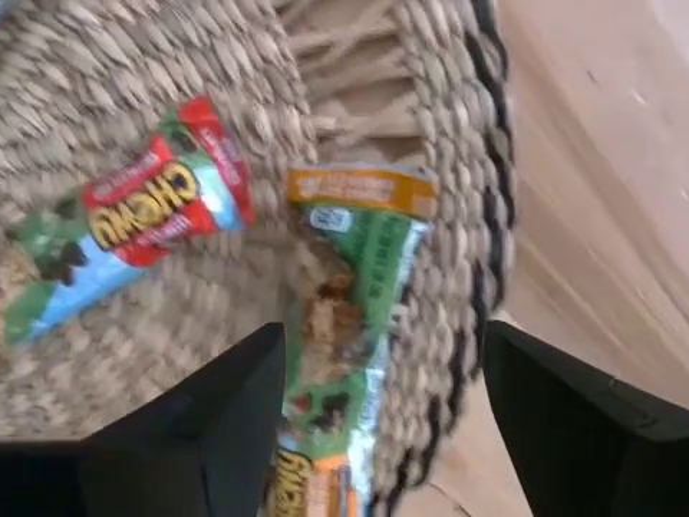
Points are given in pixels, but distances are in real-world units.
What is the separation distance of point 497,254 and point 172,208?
107 millimetres

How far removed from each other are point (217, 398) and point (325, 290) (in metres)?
0.081

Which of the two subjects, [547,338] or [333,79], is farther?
[547,338]

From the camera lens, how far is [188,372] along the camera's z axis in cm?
17.1

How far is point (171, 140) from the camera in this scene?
0.138 metres

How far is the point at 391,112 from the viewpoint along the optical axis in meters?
0.145

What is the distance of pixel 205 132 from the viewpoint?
0.141 meters

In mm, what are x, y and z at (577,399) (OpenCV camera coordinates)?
(34, 21, 69)

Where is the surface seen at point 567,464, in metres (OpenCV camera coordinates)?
(0.034, 0.032, 0.072)

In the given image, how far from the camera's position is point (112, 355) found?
17.1 cm

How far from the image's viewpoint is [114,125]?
0.154m

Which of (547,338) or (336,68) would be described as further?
(547,338)

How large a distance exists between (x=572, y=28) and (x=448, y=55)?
0.041m

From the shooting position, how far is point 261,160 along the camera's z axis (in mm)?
151

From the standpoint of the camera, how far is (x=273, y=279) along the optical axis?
0.525ft

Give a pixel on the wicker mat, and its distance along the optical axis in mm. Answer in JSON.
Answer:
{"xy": [89, 86], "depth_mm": 152}

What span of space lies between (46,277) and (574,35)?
183 mm

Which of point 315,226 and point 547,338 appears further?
point 547,338
